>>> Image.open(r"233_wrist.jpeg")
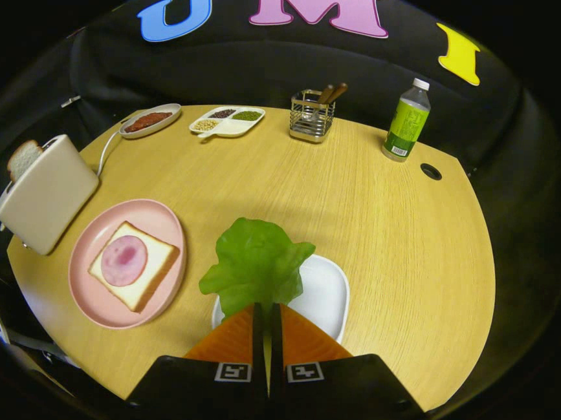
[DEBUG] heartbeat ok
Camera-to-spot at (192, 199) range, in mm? 319 millimetres.
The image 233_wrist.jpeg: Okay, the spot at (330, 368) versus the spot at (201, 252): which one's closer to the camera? The spot at (330, 368).
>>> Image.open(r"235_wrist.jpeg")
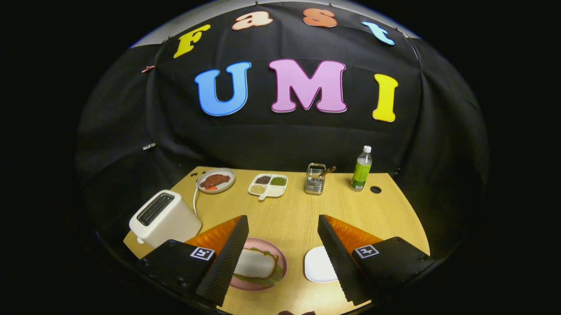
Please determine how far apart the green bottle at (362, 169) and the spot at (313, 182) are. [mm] 205 millimetres.
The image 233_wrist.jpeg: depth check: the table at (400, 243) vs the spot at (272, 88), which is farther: The spot at (272, 88).
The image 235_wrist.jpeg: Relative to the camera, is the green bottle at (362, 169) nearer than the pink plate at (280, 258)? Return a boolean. False
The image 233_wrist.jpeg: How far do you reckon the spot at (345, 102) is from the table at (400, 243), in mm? 469 millimetres.
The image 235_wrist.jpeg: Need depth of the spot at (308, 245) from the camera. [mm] 344 millimetres.
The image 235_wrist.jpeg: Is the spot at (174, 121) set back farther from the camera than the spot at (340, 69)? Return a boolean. True
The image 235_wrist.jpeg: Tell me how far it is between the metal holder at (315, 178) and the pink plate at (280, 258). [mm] 366 millimetres.
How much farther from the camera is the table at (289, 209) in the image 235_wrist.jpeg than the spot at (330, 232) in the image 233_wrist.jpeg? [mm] 218 millimetres.
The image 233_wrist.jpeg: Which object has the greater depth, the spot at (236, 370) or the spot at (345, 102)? The spot at (345, 102).
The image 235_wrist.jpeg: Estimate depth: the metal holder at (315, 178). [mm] 561 millimetres.
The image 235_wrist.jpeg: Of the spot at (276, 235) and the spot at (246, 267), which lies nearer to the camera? The spot at (246, 267).
